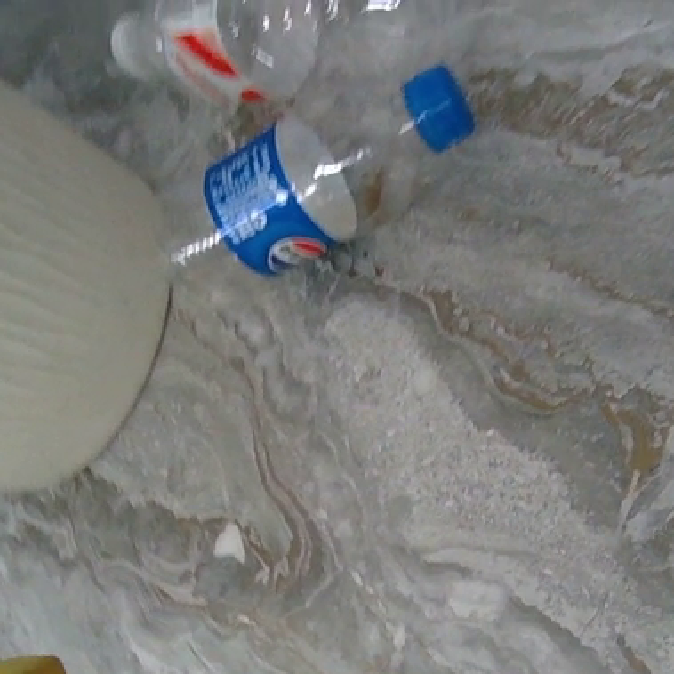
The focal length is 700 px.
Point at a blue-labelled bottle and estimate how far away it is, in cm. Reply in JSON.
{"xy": [337, 169], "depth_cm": 29.7}
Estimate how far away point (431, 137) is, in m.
0.28
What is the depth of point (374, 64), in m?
0.35
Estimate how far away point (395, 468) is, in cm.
29.4
